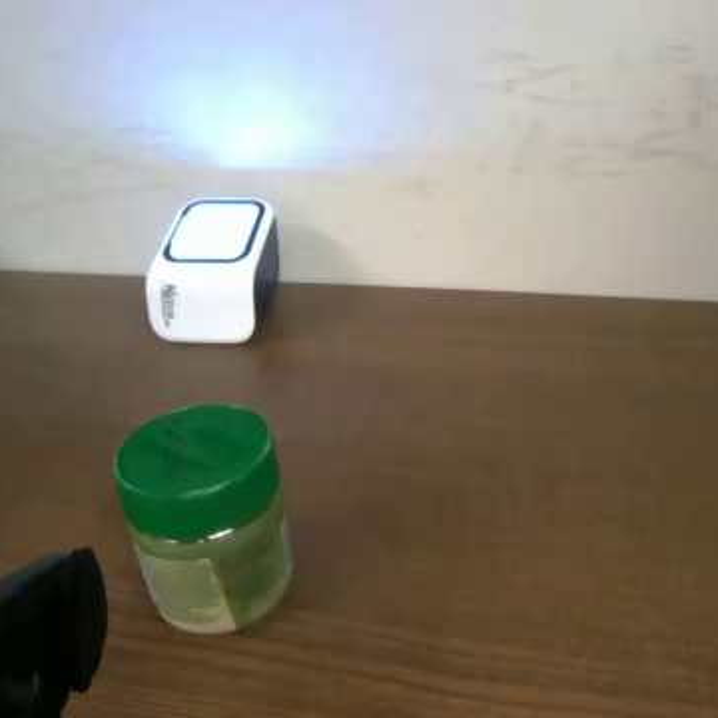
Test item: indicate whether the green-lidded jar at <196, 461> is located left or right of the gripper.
Easy: left.
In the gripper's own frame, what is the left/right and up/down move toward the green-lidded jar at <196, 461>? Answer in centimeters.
Go 8.6 cm left and 7.8 cm down.
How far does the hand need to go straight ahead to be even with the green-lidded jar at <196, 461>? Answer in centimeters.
I'd say 15.0 cm.
